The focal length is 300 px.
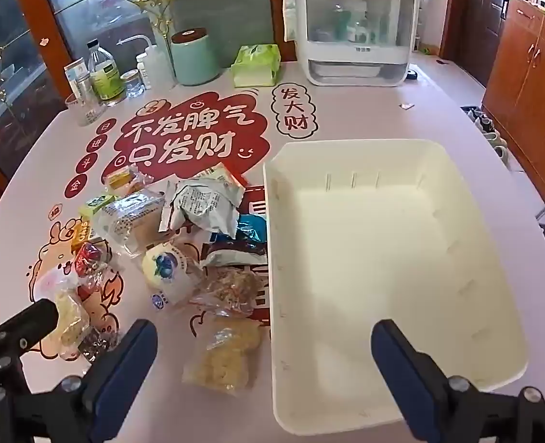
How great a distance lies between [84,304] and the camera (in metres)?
0.337

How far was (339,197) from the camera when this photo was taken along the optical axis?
0.408 m

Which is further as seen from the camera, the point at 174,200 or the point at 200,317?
the point at 174,200

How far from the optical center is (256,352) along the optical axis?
29.4cm

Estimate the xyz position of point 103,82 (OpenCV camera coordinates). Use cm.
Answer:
(-43.3, -37.1, 61.2)

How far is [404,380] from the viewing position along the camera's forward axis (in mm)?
79

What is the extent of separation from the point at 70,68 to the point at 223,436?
3.073 feet

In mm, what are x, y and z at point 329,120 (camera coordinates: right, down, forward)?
(107, -193, 529)

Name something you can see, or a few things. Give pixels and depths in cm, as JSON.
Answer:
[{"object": "tissue pack", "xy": [256, 63], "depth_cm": 58.7}, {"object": "lidded appliance", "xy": [355, 25], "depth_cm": 49.9}, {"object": "canister", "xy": [193, 56], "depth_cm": 60.5}, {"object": "round bun", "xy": [167, 270], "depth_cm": 32.0}, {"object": "crumpled bag", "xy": [205, 203], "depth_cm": 35.3}, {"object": "pale cracker pack", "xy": [222, 359], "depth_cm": 26.0}]

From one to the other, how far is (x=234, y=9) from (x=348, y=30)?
1.051ft

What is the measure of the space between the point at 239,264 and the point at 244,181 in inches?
5.93

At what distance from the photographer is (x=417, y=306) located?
30.5cm

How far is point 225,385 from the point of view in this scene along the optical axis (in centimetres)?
24.5

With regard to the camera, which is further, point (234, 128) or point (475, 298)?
point (234, 128)

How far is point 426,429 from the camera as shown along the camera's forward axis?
0.059 metres

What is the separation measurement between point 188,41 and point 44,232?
0.519m

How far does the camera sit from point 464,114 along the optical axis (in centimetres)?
54.1

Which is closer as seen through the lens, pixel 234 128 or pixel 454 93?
pixel 234 128
